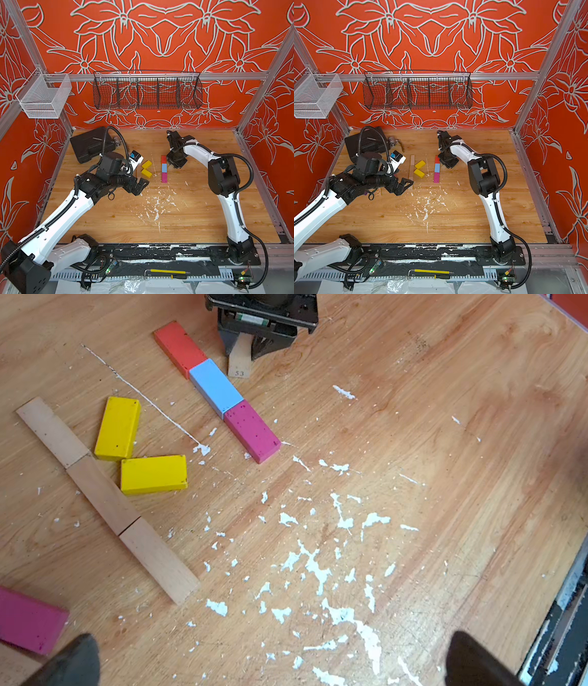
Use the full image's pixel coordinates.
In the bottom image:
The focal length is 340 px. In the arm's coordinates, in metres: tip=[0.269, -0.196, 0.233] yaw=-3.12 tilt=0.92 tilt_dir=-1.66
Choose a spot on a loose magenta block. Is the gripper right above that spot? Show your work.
Loose magenta block: pixel (17, 619)
Going straight down, the gripper lands at: (235, 637)
Offset right in the image ≈ -0.167 m
Offset up in the image ≈ 0.012 m
Image right, in the arm's axes = (cos(yaw), sin(yaw)) = (cos(-3.12), sin(-3.12)) = (-1.000, -0.022)
Image up, in the arm's axes = (-sin(yaw), cos(yaw)) = (0.022, -1.000)
Move = offset right * image right + offset up * image up = -0.167 * (-1.000, -0.022) + 0.012 * (0.022, -1.000) = (0.167, -0.008) m
New position = tip + move = (0.269, -0.196) + (0.167, -0.008) = (0.436, -0.204) m
Distance to move = sqrt(0.167^2 + (-0.008)^2) = 0.167 m
Lined up (within 0.02 m)? 0.167 >= 0.02, so no
